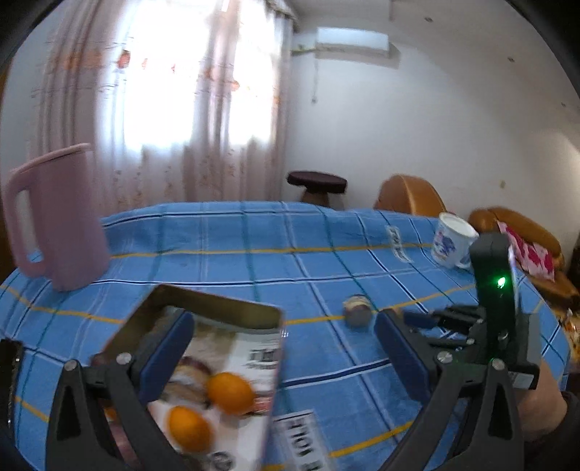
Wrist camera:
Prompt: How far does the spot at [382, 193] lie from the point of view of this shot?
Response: 74.1 inches

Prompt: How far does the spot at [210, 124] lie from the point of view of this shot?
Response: 46.5 inches

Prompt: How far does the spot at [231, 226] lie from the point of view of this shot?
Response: 15.2 inches

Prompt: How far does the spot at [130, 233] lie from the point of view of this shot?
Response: 13.7 inches

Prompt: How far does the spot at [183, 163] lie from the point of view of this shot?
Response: 46.3 inches

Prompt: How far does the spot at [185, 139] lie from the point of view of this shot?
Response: 44.2 inches

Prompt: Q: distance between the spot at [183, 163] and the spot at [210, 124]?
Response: 12.0 inches

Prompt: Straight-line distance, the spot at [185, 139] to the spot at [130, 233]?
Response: 41.0 inches

